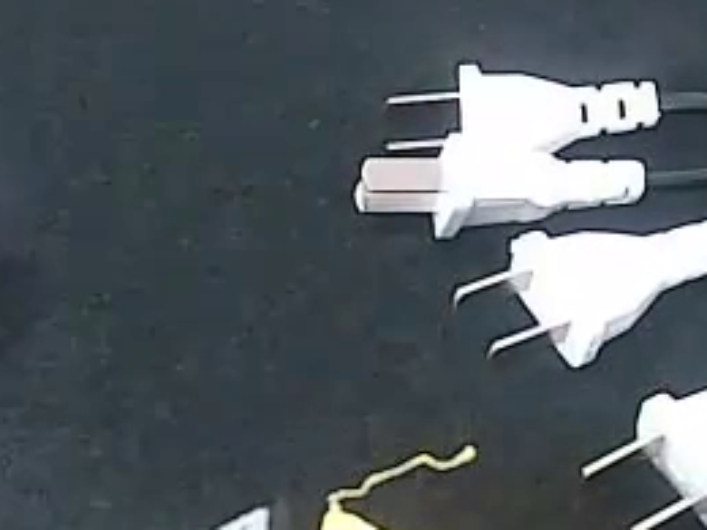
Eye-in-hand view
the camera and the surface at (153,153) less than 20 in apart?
Yes.
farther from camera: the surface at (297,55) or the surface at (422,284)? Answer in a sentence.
I'd go with the surface at (297,55).
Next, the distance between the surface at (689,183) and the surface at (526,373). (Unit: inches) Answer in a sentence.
They're about 2.4 in apart.
